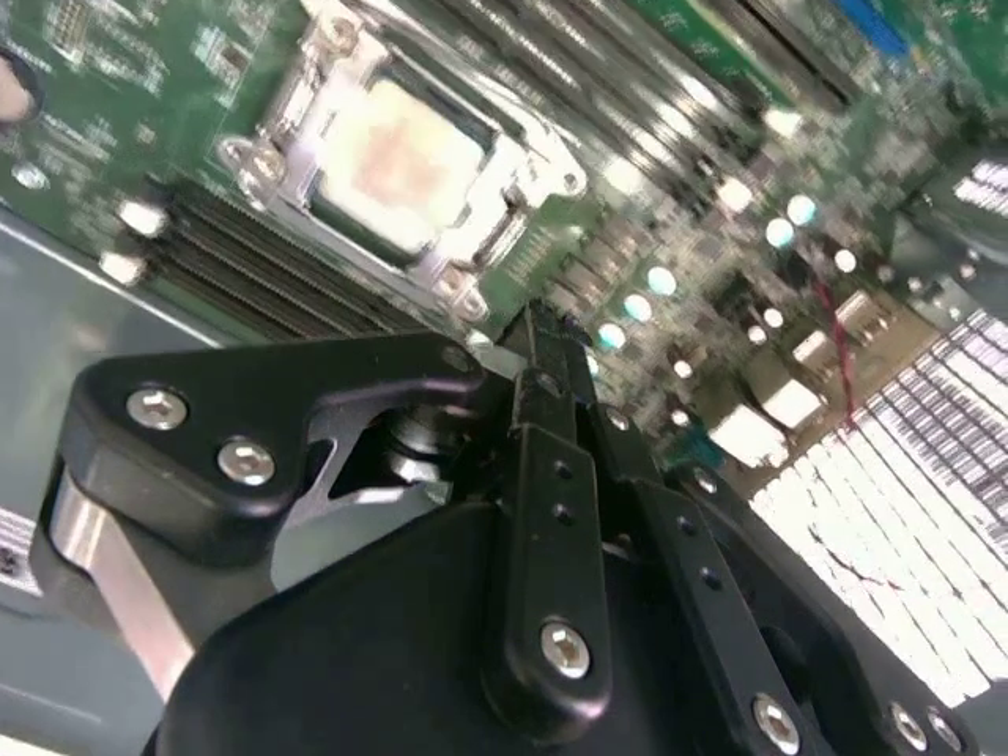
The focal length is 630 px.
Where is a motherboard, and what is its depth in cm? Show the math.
Position in the image: (684, 172)
Edge pixels: (51, 233), (893, 233)
Span in pixels = 893 − 51 = 842 px
Actual span ≈ 29.0 cm
Distance = focal length × actual span ÷ span in pixels = 630 × 29.0 ÷ 842 = 21.7 cm
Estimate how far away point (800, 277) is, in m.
0.203
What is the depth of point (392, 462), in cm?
10.7
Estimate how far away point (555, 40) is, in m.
0.181
